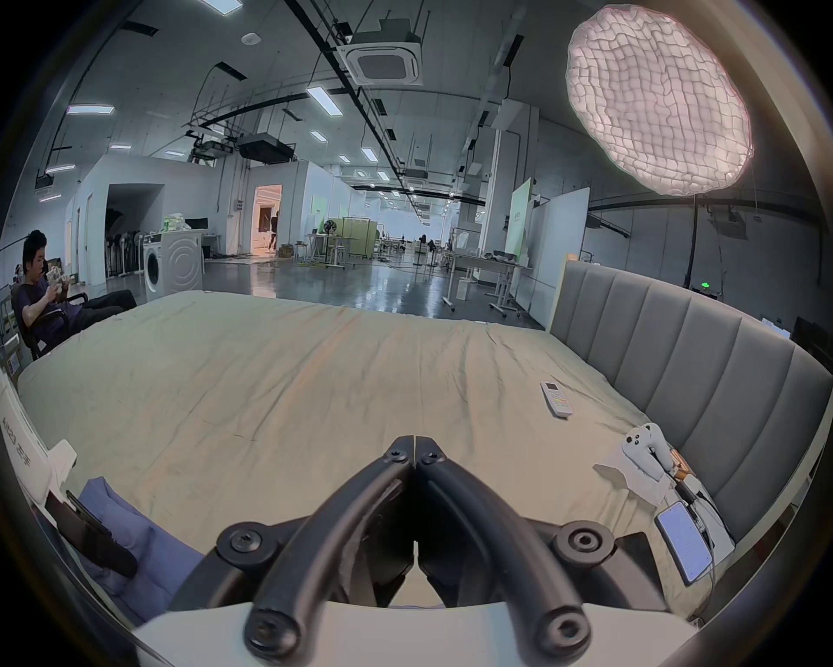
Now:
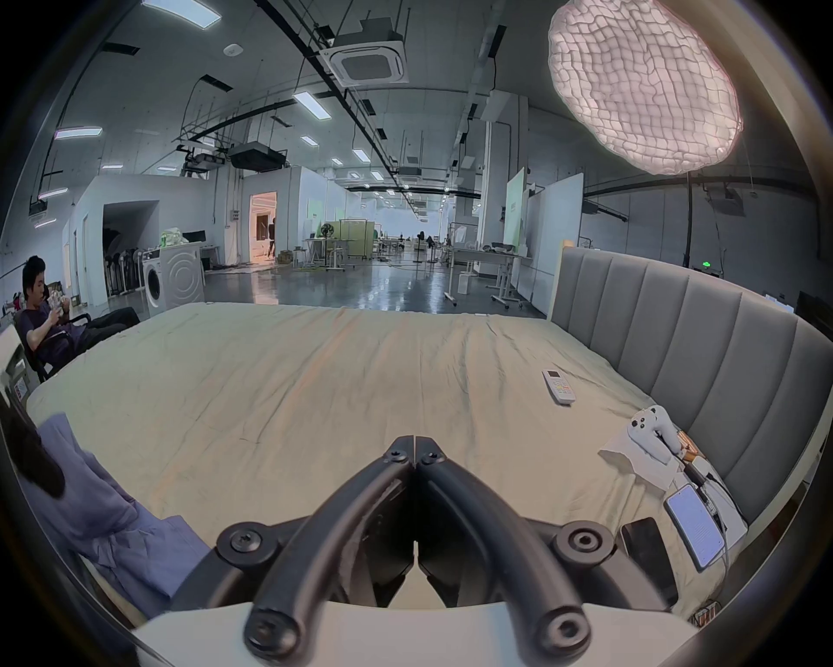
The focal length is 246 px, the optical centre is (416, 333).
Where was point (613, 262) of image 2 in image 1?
[616, 279]
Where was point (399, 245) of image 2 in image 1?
[400, 247]
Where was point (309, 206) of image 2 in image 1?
[313, 201]
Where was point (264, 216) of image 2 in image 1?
[268, 209]
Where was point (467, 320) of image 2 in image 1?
[467, 327]
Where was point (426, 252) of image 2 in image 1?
[427, 255]
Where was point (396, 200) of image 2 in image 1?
[400, 202]
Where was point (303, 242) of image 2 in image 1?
[305, 236]
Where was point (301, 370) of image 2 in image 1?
[300, 367]
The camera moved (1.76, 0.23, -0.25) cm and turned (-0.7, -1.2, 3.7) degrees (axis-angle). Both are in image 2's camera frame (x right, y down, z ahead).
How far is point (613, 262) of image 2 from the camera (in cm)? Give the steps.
Same point in image 1: (616, 279)
Lens distortion: too large to triangulate
Depth ~ 61.3 cm
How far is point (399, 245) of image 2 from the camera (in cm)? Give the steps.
Same point in image 1: (400, 247)
Lens distortion: small
Without the rotation = (400, 247) rotated by (0.7, 1.2, -3.7) degrees = (399, 245)
Shift in x = 399 - 399 = 0 px, too small to triangulate
Depth ~ 658.6 cm
